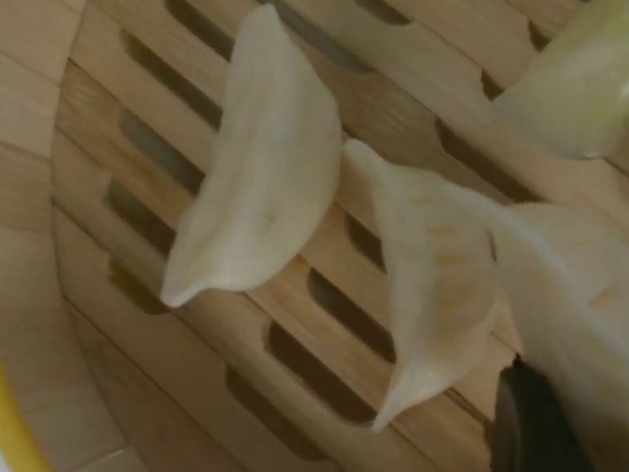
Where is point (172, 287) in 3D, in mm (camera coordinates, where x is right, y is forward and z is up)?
(-29, 151, -10)

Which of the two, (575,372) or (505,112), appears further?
(505,112)

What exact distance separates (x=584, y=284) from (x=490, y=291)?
0.035m

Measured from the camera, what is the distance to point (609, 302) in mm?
109

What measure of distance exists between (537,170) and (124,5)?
4.11 inches

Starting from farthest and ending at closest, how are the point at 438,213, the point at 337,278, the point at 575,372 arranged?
1. the point at 337,278
2. the point at 438,213
3. the point at 575,372

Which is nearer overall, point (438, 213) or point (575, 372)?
point (575, 372)

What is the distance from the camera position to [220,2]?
0.575ft

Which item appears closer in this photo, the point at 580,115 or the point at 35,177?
the point at 580,115

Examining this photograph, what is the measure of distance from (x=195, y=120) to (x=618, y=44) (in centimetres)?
9.3

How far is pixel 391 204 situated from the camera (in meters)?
0.146

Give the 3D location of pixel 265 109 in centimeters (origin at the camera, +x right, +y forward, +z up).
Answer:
(-1.0, 14.9, 2.6)

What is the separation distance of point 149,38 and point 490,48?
0.080 meters

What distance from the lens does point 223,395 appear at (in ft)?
0.552

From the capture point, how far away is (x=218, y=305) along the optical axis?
0.170 m

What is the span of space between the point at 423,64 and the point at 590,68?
0.122 feet

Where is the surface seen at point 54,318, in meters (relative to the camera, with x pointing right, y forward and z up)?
(-0.060, 0.169, -0.019)

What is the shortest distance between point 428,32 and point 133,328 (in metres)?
0.096

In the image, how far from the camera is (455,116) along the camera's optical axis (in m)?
0.161

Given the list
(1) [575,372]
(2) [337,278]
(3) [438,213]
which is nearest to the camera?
(1) [575,372]

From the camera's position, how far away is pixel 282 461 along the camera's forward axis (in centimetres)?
16.5

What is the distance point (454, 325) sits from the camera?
5.72 inches

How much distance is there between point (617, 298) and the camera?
11.1 centimetres
